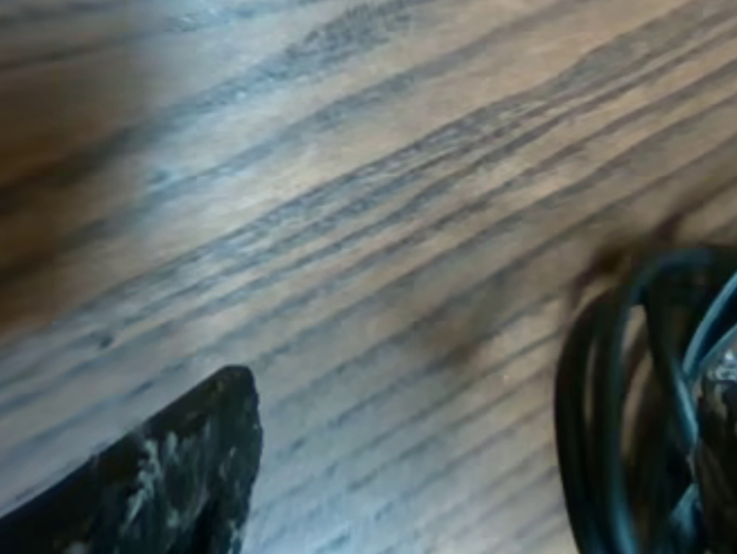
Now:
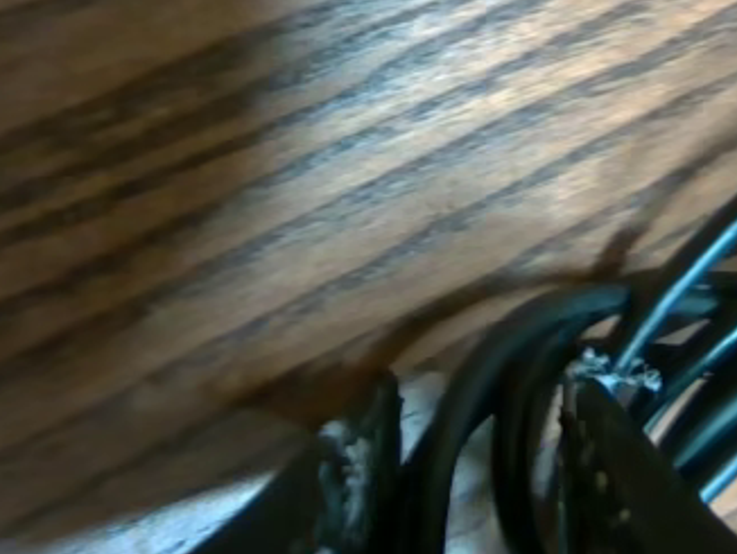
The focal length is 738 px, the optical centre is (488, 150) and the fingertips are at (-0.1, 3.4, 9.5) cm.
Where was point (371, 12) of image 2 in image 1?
[410, 162]
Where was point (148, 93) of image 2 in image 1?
[276, 221]
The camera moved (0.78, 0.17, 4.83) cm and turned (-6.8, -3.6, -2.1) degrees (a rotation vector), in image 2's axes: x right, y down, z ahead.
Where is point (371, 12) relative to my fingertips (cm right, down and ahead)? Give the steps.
Match in image 1: (410, 162)
Lens distortion: small
Corrected for the turn = (410, 162) rotated by (6.8, 3.6, 2.1) degrees = (458, 72)
Shift in x = 458 − 371 = 87 px
Pixels from centre = 458 − 488 = -30 px
Depth = (focal length × move right − pixels from centre × move ahead) / shift = (738 × 0.78 − (-30) × 4.83) / 87 = (575.64 − (-144.9)) / 87 = 720.54 / 87 = 8.3 cm
Right of the camera = (x − centre x) × depth / focal length = (371 − 488) × 8.3 / 738 = -1.3 cm
Down from the camera = (y − centre y) × depth / focal length = (12 − 150) × 8.3 / 738 = -1.6 cm
Offset = (right, down, depth) − fingertips = (-1.3, -1.6, 8.3) − (-0.1, 3.4, 9.5) = (-1.2, -5.0, -1.2) cm
Would the fingertips close on that exact spot? no
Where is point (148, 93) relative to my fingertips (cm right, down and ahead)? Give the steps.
Match in image 1: (276, 221)
Lens distortion: small
Corrected for the turn = (276, 221) rotated by (6.8, 3.6, 2.1) degrees = (325, 126)
Shift in x = 325 − 148 = 177 px
Pixels from centre = 325 − 488 = -163 px
Depth = (focal length × move right − pixels from centre × move ahead) / shift = (738 × 0.78 − (-163) × 4.83) / 177 = (575.64 − (-787.29)) / 177 = 1362.93 / 177 = 7.7 cm
Right of the camera = (x − centre x) × depth / focal length = (148 − 488) × 7.7 / 738 = -3.5 cm
Down from the camera = (y − centre y) × depth / focal length = (93 − 150) × 7.7 / 738 = -0.6 cm
Offset = (right, down, depth) − fingertips = (-3.5, -0.6, 7.7) − (-0.1, 3.4, 9.5) = (-3.4, -4.0, -1.8) cm
Would the fingertips close on that exact spot? no
